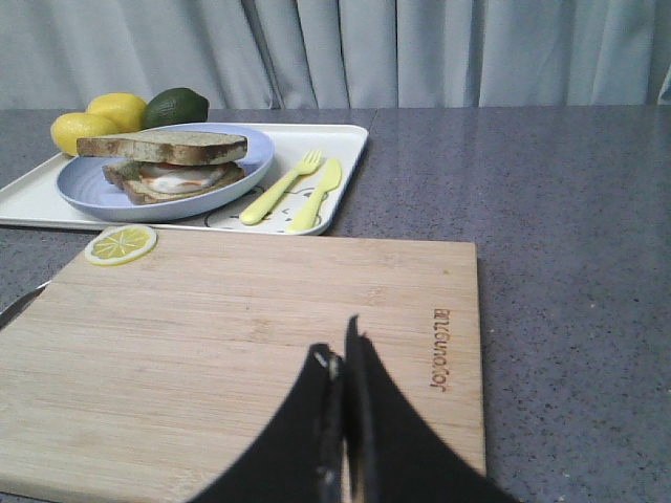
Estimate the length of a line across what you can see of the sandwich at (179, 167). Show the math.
True size ≈ 15.2 cm
Opposite edges: (103, 167), (240, 167)
Apparent size = 240 − 103 = 137 px
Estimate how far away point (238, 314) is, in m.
0.358
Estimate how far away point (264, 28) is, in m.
0.713
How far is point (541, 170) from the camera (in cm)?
54.8
